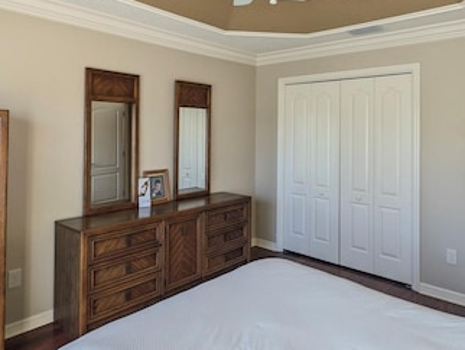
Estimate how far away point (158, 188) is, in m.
3.50
